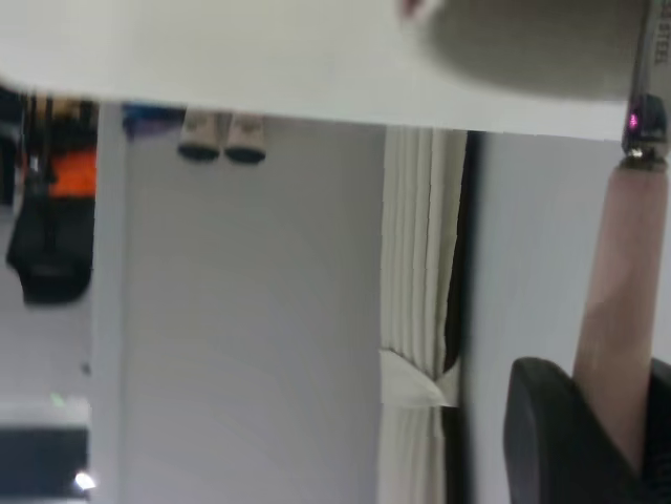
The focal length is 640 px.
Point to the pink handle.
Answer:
[629, 305]

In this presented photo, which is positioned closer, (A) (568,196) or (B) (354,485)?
(A) (568,196)

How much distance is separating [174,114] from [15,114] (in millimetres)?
2391

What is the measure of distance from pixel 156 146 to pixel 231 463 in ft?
2.563

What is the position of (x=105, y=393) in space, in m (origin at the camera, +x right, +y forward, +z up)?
(-0.562, 1.533, -0.316)

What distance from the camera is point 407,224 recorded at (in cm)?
138.8

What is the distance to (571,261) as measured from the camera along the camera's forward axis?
31.83 inches

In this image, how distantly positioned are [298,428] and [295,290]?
33.9 cm

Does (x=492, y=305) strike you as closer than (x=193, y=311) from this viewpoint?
Yes

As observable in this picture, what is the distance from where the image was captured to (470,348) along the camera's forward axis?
1246 millimetres

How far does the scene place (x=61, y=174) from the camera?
11.503 ft

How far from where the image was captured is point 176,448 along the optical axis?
1549 mm

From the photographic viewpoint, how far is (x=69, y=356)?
412.4 cm

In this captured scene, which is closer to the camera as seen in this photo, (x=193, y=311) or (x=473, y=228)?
(x=473, y=228)

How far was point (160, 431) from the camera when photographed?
154.6 cm

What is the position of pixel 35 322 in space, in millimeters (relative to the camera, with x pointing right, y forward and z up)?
(-1941, 4096, -399)

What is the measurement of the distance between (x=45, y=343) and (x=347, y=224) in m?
3.226

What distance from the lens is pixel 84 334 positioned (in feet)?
13.563
